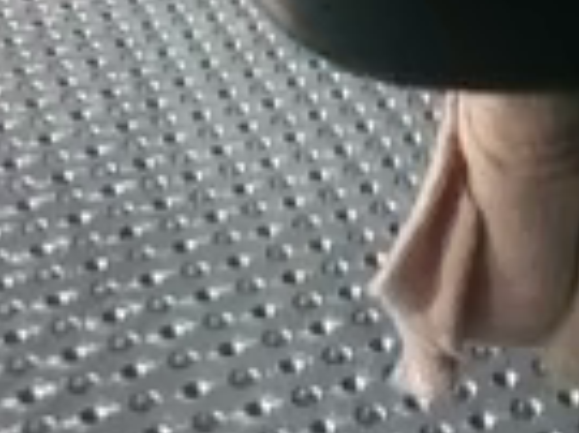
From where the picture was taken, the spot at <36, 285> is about 43 centimetres away.
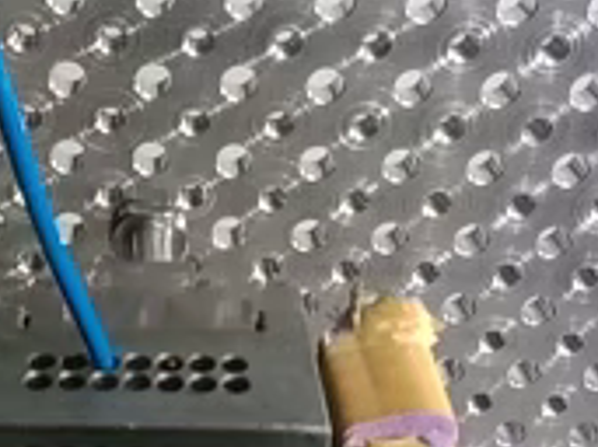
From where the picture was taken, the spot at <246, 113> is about 25 centimetres away.
